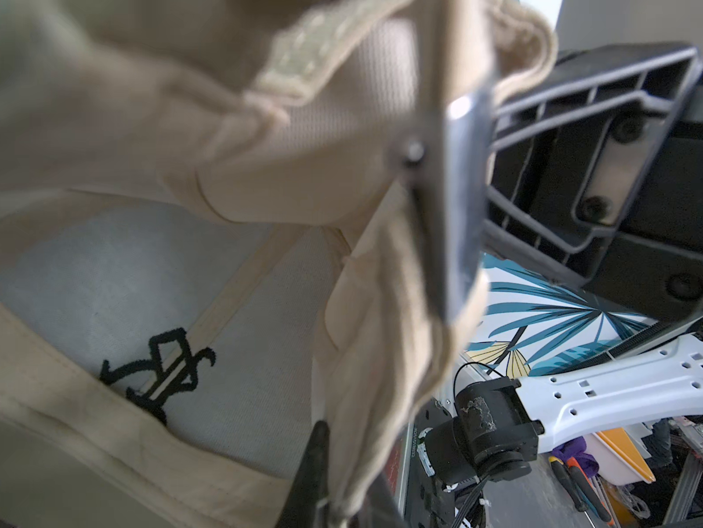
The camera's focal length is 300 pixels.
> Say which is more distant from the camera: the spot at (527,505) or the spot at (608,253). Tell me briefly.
The spot at (527,505) is the farther one.
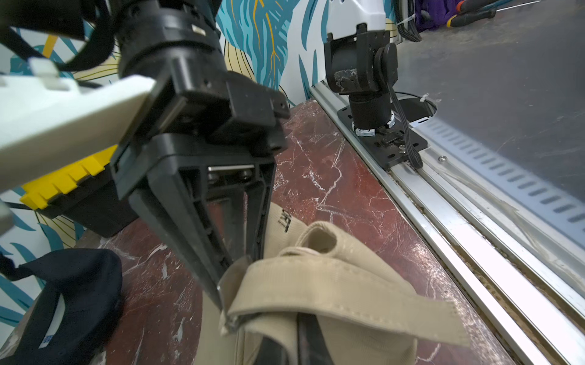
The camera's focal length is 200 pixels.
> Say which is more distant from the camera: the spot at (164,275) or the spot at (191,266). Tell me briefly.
The spot at (164,275) is the farther one.
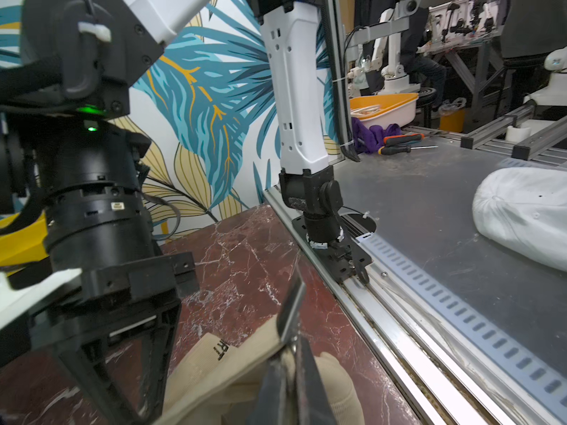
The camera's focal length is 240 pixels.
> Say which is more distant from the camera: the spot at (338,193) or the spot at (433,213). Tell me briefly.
The spot at (433,213) is the farther one.
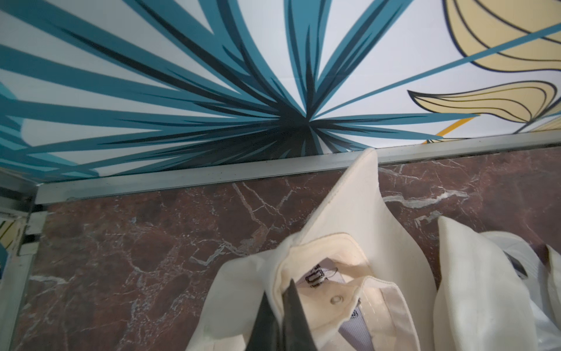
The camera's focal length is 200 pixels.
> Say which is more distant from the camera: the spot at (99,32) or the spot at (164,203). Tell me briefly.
The spot at (164,203) is the farther one.
